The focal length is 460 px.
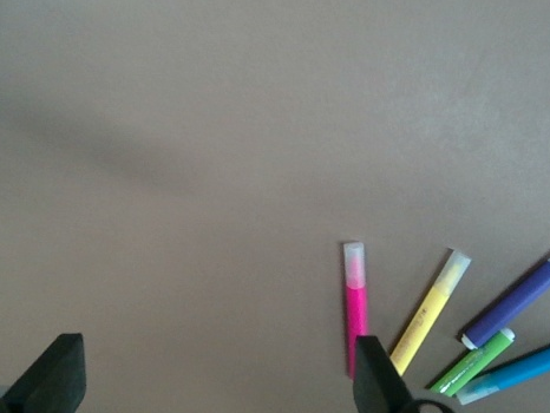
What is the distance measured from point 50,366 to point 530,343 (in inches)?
16.03

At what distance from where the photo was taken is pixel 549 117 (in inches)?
13.74

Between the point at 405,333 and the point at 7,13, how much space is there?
1.289ft

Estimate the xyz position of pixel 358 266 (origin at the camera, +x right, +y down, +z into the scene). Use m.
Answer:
(0.066, 0.047, 0.370)

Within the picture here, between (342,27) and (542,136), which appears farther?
(542,136)

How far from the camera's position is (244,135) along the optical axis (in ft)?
1.114

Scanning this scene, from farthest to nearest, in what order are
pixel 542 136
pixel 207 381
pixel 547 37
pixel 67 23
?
pixel 207 381, pixel 542 136, pixel 547 37, pixel 67 23

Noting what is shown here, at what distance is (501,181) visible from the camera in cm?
36.2

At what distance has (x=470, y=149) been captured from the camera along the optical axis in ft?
1.158

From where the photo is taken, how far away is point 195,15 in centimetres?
31.1

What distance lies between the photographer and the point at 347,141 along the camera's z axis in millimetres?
345

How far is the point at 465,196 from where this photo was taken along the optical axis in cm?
36.4

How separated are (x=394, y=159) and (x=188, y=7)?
18.7 cm

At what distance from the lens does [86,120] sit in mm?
328

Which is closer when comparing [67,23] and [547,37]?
[67,23]

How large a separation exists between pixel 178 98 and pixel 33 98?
0.106 m

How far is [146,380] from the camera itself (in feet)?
1.312

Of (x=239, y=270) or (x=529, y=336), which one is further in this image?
(x=529, y=336)

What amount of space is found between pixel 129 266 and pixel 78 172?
8.5cm

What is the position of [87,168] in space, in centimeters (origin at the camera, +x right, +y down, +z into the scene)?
(-14.2, -2.9, 33.9)

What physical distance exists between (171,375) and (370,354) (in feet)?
1.005

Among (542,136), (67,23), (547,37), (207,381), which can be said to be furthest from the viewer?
(207,381)

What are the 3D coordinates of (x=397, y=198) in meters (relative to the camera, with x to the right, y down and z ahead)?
(0.095, -0.006, 0.362)
